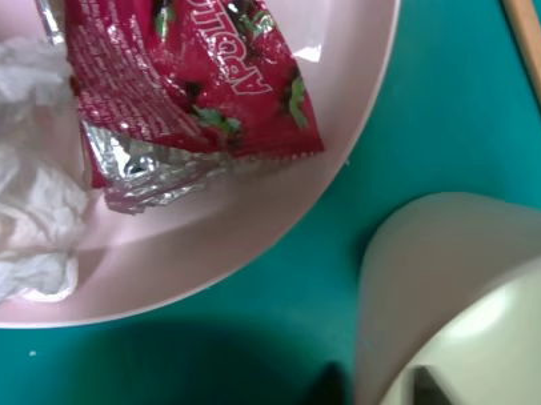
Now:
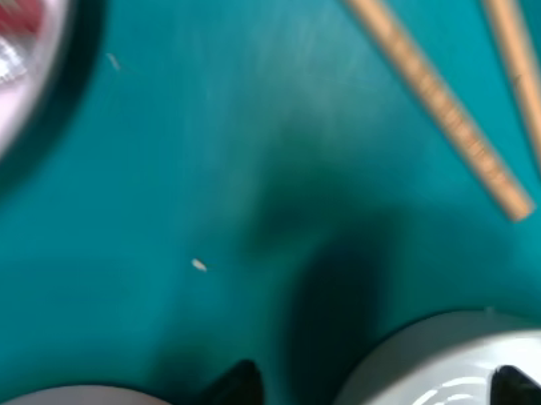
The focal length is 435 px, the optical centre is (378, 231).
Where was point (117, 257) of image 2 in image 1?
[289, 323]
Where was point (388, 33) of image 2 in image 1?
out of view
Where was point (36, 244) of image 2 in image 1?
[220, 301]
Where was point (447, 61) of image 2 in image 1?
out of view
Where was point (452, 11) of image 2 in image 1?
out of view
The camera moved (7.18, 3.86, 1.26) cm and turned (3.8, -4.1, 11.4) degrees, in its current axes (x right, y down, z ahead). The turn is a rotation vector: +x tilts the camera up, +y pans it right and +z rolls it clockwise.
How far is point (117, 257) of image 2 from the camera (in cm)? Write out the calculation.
Same point in image 1: (289, 323)
Lens distortion: small
Corrected for the turn = (289, 323) rotated by (-3.8, 4.1, -11.4) degrees = (342, 365)
Disparity in x = 342 - 117 = 225 px
Pixels from centre = 342 - 378 = -36 px
Depth = (focal length · move right - pixels from centre · move ahead) / disparity = (435 · 7.18 - (-36) · 1.26) / 225 = (3123.3 - (-45.36)) / 225 = 3168.66 / 225 = 14.1 cm
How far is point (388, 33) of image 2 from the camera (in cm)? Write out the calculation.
Same point in image 1: out of view, so can't triangulate
Estimated depth ≈ 13.4 cm
